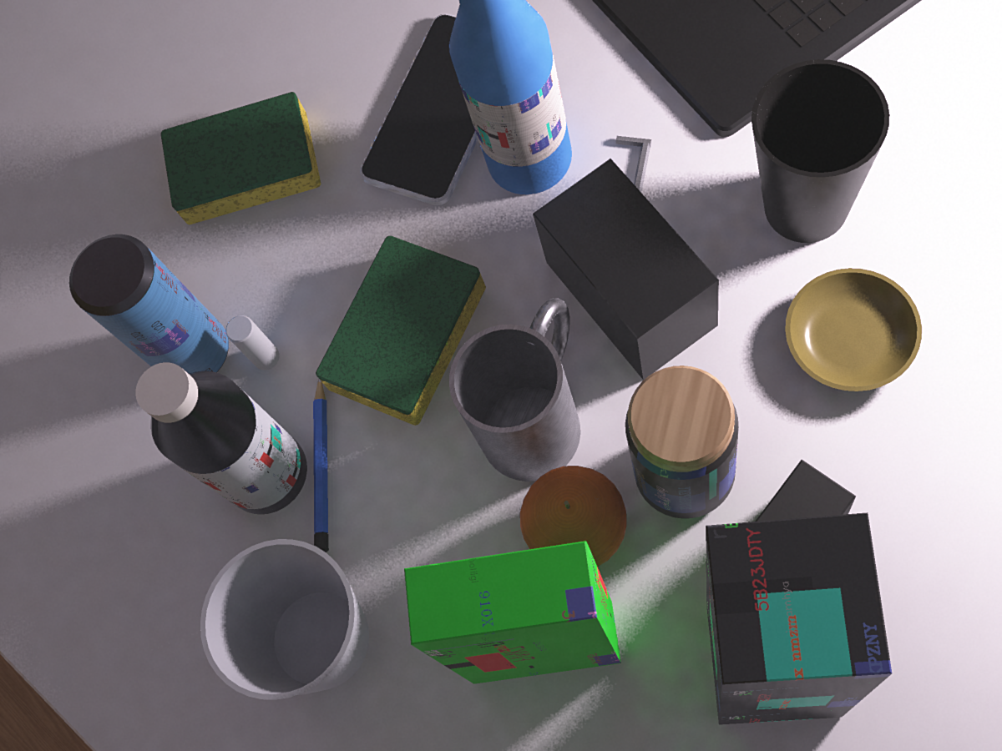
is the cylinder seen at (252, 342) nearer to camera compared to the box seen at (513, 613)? no
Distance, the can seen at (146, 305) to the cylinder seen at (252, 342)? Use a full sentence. A straight line from the can seen at (146, 305) to the cylinder seen at (252, 342) would be 0.085 m long.
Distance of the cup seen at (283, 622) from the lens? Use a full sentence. The cup seen at (283, 622) lies at roughly 0.794 m from the camera.
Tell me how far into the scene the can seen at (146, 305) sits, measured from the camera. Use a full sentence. Measured from the camera, the can seen at (146, 305) is 0.752 m away.
